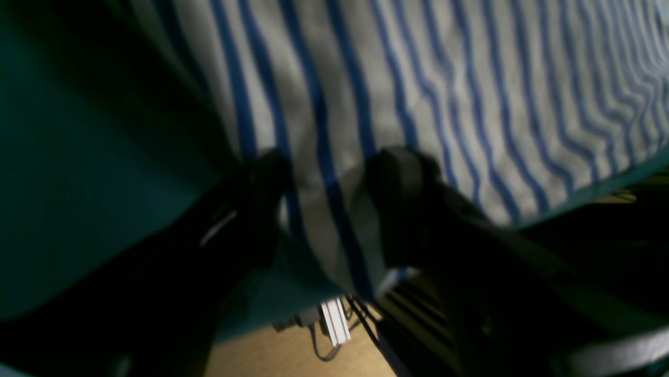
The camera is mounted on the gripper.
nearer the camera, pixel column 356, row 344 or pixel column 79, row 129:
pixel column 79, row 129
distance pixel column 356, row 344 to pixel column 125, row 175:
101 cm
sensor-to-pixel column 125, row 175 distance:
11 cm
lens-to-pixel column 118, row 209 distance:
11 cm
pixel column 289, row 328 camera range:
90 cm
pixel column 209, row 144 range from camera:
11 cm
